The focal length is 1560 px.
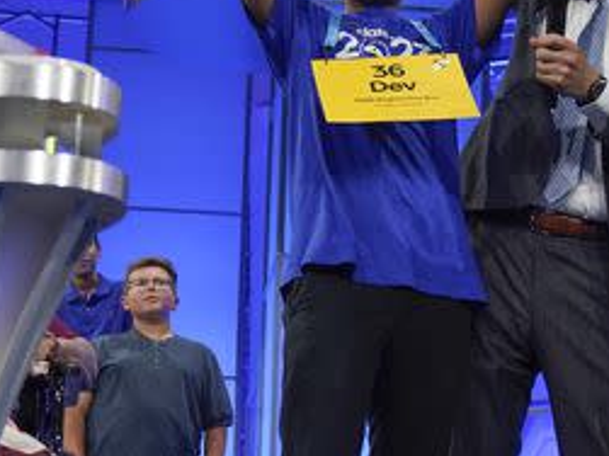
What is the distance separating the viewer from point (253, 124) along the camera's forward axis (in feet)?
26.6

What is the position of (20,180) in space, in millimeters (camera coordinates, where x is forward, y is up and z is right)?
(1304, 38, -226)

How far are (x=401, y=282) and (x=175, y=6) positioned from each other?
15.6ft

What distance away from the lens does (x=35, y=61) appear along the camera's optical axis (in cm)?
138

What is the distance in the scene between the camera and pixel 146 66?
26.3 feet

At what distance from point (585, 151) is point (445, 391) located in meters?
0.48

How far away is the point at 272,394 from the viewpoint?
7484mm

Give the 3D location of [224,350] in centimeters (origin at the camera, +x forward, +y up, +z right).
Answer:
(784, -61, -39)

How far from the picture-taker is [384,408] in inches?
91.2

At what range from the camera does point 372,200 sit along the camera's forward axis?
2.31 meters

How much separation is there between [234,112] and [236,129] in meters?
0.09

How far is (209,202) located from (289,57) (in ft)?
18.0

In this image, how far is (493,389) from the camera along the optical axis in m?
2.44

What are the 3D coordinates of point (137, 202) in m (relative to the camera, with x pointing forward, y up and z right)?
(7.84, 0.12, -0.81)

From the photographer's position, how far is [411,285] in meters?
2.26

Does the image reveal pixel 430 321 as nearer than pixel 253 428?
Yes

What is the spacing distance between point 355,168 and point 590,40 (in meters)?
0.54

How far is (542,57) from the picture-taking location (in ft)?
7.38

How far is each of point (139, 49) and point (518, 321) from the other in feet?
18.8

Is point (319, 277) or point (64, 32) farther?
point (64, 32)

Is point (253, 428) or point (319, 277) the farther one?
point (253, 428)
